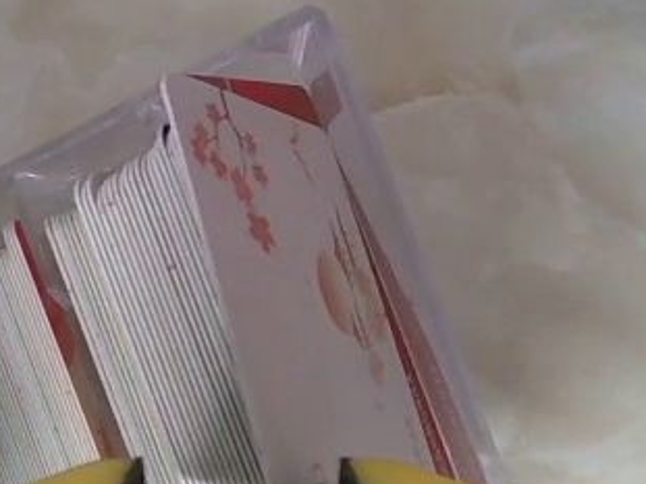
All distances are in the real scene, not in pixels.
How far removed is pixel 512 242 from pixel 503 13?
0.04m

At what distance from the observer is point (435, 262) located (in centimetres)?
17.5

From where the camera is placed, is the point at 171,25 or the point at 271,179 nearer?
the point at 271,179

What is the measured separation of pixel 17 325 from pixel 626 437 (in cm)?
11.9

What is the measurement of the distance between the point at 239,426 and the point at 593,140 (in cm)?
9.2

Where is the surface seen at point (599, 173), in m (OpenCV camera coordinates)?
(0.053, -0.013, 0.163)

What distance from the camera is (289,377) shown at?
0.354 ft

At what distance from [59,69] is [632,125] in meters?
0.13

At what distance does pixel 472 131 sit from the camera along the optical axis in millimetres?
168

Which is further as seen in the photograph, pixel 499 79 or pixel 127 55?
pixel 127 55

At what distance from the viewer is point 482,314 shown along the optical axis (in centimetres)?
17.4

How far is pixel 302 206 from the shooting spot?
128 millimetres

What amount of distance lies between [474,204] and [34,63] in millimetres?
110

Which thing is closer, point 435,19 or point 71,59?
point 435,19

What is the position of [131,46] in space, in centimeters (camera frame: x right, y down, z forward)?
(-4.4, -4.5, 18.5)

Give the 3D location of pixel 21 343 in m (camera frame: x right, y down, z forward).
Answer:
(-0.051, 0.017, 0.135)

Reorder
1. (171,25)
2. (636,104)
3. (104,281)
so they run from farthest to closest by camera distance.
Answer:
(171,25)
(636,104)
(104,281)

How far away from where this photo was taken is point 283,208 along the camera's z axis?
122 mm

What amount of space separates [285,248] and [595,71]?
3.08 inches

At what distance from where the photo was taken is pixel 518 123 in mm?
165

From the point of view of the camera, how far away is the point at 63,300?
0.13m

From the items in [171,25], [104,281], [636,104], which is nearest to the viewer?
[104,281]

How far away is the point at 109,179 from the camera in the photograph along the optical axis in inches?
4.70
